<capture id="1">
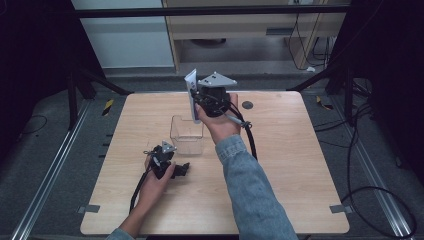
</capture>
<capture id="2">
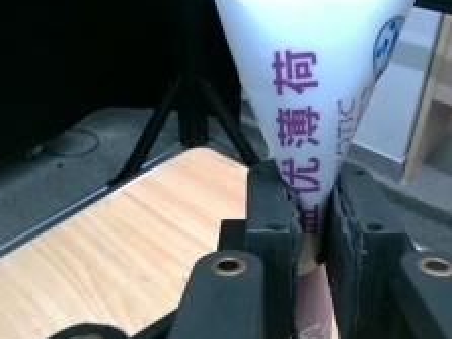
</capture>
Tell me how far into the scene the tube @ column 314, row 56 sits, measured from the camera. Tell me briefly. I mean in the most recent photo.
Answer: Roughly 0.07 m from the viewpoint.
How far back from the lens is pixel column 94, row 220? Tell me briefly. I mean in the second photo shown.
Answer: Roughly 0.52 m.
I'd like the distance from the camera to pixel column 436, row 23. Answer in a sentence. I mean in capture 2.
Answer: I'd estimate 1.18 m.
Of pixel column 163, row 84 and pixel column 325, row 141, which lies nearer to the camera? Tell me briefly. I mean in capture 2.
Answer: Closer: pixel column 325, row 141
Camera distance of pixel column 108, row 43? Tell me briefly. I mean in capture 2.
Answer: Close to 1.58 m.
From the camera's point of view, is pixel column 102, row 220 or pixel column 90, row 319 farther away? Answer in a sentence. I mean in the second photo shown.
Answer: Pixel column 102, row 220 is further away.
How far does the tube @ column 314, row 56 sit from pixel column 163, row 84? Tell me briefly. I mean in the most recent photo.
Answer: 1.81 m
